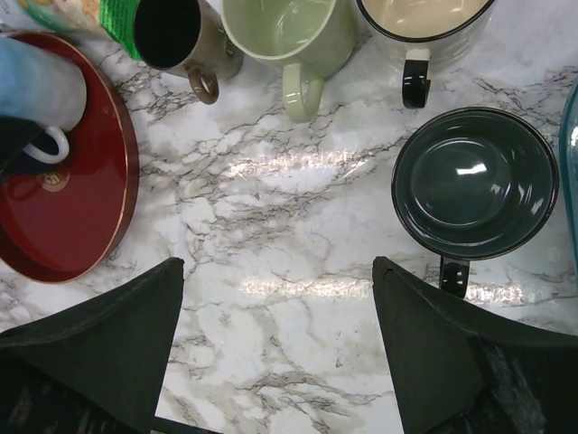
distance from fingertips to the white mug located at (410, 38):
16.3 cm
